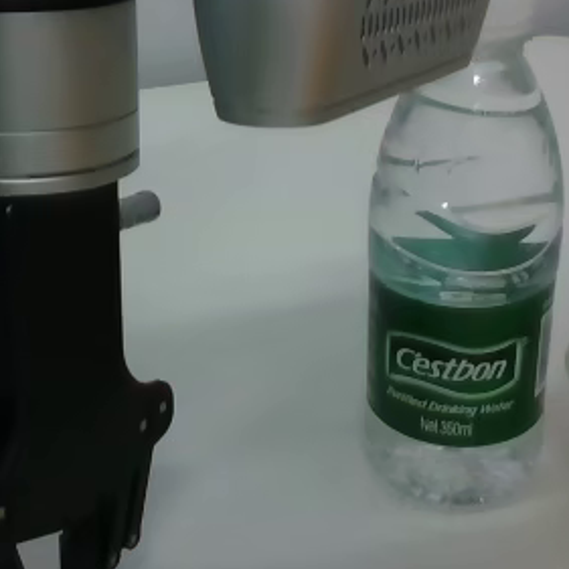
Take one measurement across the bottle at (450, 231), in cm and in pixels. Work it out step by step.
Actual size ≈ 5.8 cm
Opposite edges: (368, 230), (561, 234)
Apparent size = √((561 − 368)² + (234 − 230)²) = 193 px
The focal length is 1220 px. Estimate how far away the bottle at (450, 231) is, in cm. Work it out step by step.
Depth = focal length × actual size ÷ apparent size = 1220 × 5.8 ÷ 193 = 36.7 cm
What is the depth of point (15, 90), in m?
0.277
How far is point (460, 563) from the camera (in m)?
0.396
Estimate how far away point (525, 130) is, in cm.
36.6
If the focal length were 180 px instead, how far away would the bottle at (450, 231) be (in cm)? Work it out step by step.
Depth = focal length × actual size ÷ apparent size = 180 × 5.8 ÷ 193 = 5.4 cm
